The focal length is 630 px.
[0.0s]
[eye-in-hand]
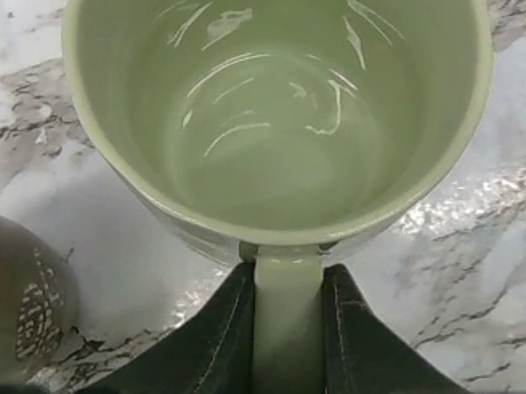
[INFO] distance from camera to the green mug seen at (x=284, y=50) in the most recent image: 184 mm
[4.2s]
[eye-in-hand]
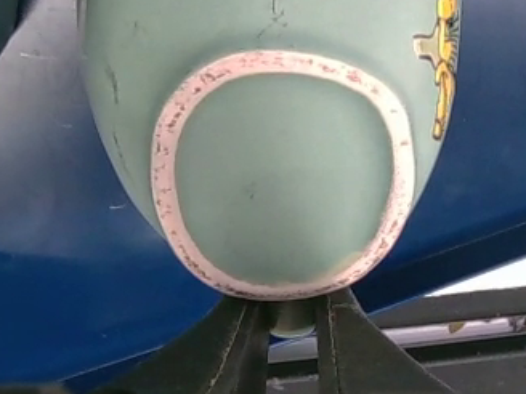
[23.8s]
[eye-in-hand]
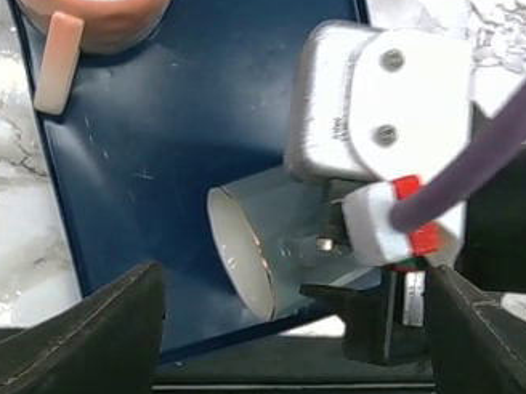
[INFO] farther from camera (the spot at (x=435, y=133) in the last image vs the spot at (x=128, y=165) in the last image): the spot at (x=128, y=165) in the last image
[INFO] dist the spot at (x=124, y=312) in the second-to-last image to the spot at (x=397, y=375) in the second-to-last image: 133 mm
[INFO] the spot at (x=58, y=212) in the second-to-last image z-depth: 174 mm
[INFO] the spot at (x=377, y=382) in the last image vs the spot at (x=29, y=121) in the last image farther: the spot at (x=377, y=382) in the last image
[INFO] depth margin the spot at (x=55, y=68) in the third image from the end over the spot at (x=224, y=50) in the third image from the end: 59 mm
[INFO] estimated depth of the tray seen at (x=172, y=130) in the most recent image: 392 mm
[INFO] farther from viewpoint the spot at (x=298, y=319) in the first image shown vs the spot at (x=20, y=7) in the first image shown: the spot at (x=20, y=7) in the first image shown
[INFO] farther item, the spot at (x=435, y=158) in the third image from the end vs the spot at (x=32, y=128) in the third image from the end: the spot at (x=32, y=128) in the third image from the end
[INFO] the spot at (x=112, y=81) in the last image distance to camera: 383 mm
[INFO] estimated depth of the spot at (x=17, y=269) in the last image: 374 mm
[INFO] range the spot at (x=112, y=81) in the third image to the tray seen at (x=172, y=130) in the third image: 45 mm
